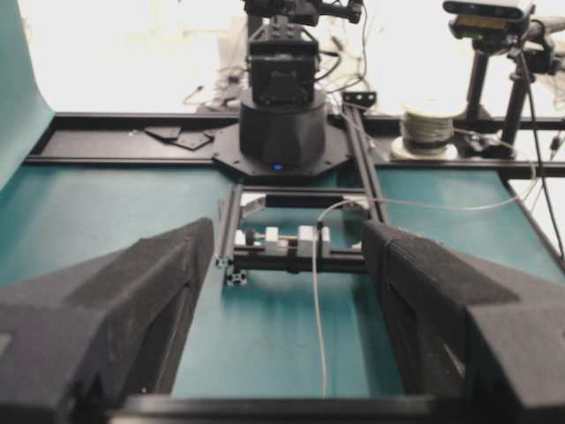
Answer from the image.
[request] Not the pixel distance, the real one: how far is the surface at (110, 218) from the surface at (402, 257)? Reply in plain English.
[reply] Straight-line distance, the surface at (110, 218) to the surface at (402, 257): 60.7 cm.
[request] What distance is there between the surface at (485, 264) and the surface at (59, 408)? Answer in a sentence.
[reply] In the real scene, the surface at (485, 264) and the surface at (59, 408) are separated by 8.3 cm, point to point.
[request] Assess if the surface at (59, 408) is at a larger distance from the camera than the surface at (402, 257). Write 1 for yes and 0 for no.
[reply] 0
